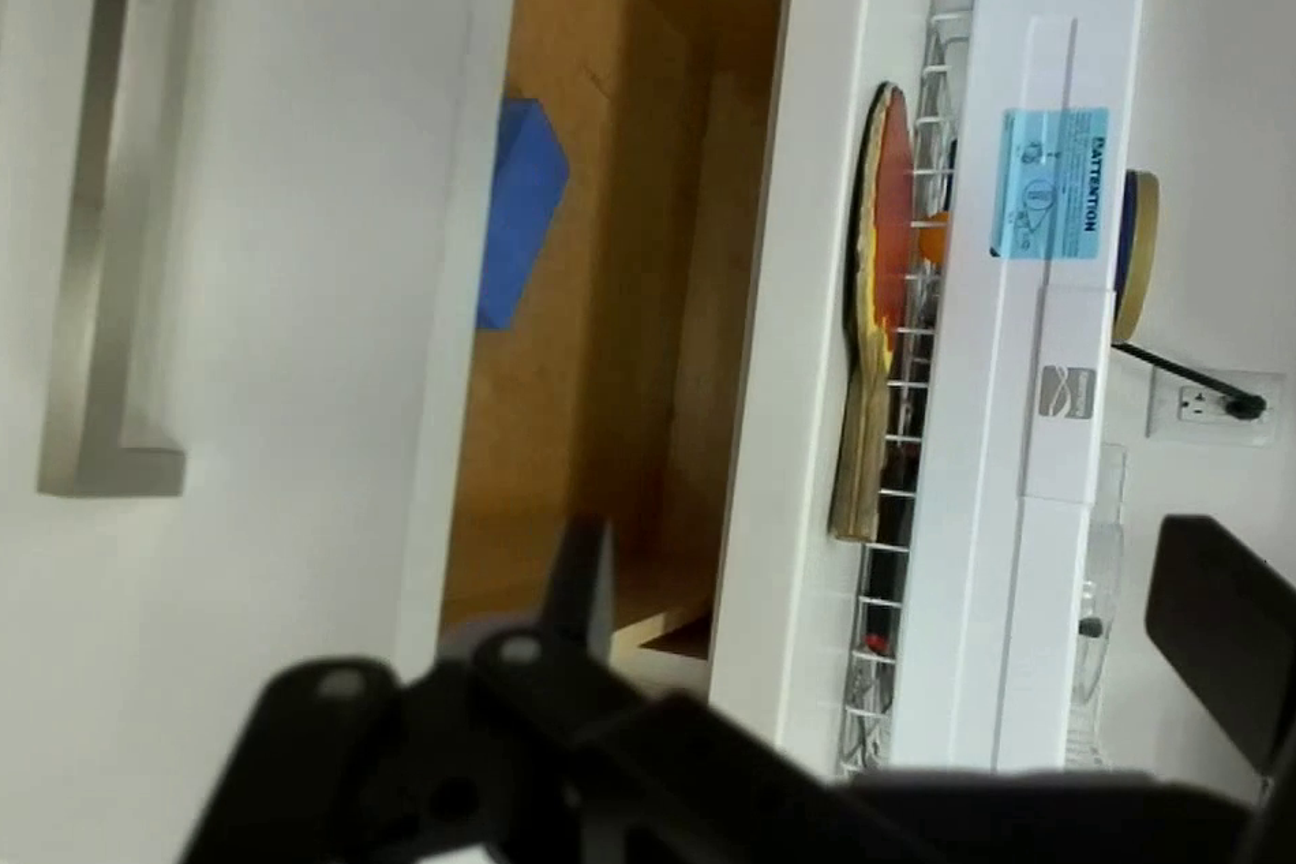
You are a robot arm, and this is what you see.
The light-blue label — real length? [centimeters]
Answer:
9.3
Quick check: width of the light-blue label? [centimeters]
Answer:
6.3
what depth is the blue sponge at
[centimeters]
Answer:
47.7
